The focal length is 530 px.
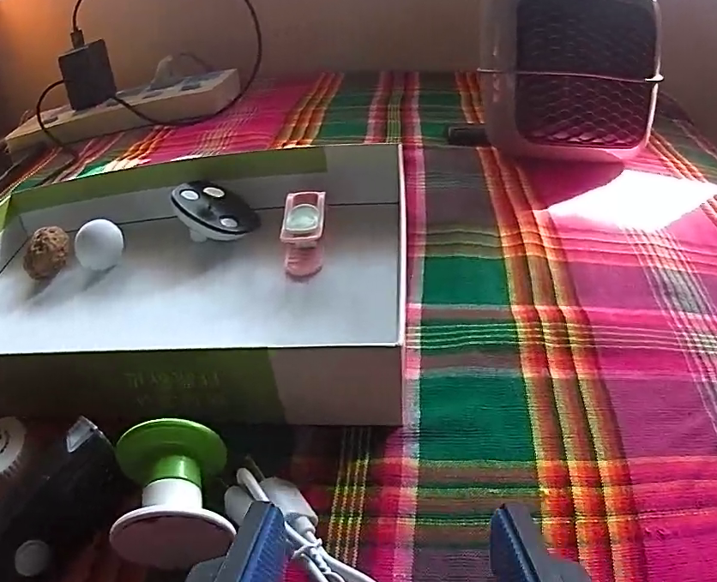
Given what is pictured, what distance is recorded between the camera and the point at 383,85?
19.27 inches

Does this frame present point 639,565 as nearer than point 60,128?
Yes

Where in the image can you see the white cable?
(335, 572)

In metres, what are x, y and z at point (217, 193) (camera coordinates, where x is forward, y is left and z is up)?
(0.267, 0.073, 0.053)

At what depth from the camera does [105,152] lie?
0.416 meters

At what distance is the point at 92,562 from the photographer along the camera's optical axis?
0.130 m

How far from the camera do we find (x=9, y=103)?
0.572m

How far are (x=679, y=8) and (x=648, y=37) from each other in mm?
272

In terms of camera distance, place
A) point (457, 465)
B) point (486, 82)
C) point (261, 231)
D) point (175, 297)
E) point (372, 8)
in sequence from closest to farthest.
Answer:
point (457, 465) → point (175, 297) → point (261, 231) → point (486, 82) → point (372, 8)

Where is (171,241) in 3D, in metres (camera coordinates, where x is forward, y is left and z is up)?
(0.267, 0.098, 0.029)

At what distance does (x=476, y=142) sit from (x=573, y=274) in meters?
0.160

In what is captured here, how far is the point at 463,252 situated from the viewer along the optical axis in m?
0.242

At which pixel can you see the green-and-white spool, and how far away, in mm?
(170, 486), 126 mm

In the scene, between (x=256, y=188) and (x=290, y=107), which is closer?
(x=256, y=188)

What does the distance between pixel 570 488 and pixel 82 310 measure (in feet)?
0.724

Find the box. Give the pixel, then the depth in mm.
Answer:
[181,383], 156 mm

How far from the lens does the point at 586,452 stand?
0.494 ft

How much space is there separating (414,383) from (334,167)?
13.3cm

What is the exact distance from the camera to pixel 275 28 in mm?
518

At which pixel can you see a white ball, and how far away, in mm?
(99, 243), 243 mm

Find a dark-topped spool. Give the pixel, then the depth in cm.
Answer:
[213,209], 25.3 cm

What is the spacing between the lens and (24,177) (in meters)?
0.415
